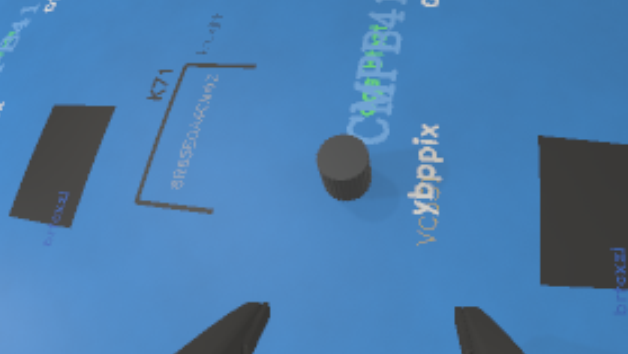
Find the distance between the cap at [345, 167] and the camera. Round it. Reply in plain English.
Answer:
Maybe 9 inches.
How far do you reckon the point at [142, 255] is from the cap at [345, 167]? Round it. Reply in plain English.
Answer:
Roughly 4 inches.
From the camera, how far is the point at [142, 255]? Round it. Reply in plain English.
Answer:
Depth: 10 inches.
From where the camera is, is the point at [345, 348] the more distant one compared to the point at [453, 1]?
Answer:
No
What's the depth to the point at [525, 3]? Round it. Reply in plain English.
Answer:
Maybe 11 inches.
